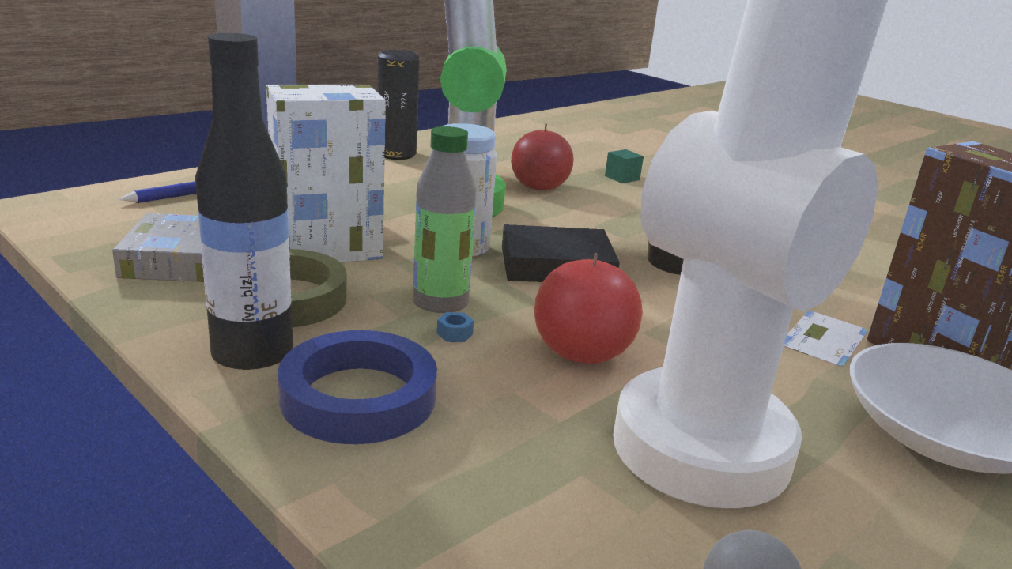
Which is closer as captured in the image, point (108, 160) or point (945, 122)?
point (945, 122)

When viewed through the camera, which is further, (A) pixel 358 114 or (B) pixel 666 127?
(B) pixel 666 127

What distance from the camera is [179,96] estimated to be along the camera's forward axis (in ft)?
12.881

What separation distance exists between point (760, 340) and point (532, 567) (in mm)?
183

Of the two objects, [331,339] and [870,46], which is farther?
[331,339]

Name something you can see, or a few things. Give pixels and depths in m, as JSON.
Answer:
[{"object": "cube", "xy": [624, 166], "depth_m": 1.051}, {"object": "box", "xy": [331, 166], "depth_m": 0.728}]

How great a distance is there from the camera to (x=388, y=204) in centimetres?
92.3

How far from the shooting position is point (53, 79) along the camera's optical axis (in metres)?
3.548

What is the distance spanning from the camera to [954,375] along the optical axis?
0.631 metres

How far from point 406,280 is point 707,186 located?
370 millimetres

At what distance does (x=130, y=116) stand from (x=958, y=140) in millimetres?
3535

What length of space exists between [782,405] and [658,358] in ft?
0.428

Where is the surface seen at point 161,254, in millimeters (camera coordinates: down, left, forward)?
(-26, 296, 699)

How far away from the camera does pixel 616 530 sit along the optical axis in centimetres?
47.3

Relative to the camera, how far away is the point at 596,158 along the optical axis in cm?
115.5

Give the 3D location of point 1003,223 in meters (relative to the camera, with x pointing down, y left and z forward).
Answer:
(-0.045, -0.367, 0.599)

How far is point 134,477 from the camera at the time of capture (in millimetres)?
1598

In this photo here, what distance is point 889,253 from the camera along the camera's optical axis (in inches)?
35.88
